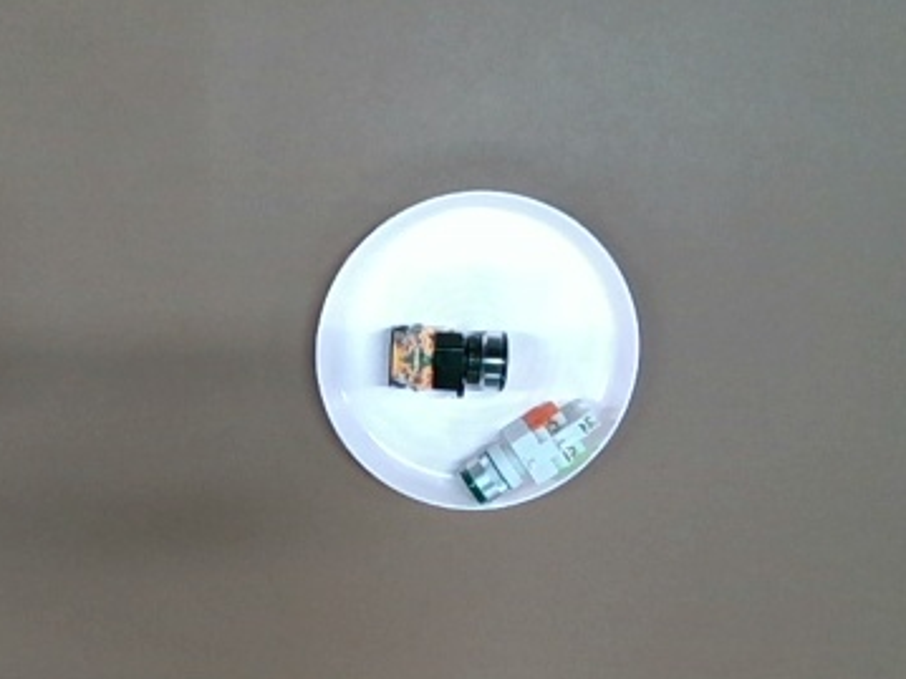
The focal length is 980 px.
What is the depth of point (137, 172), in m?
0.566
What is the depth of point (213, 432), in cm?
59.7
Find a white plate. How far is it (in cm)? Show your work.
Position in the image: (470, 261)
Opposite edges: (316, 350), (637, 350)
Size in the image = 637 - 316 = 321 px
Real size ~ 18.5 cm
Depth = focal length * real size / size in the image = 980 * 18.5 / 321 = 56.5 cm
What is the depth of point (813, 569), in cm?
59.6
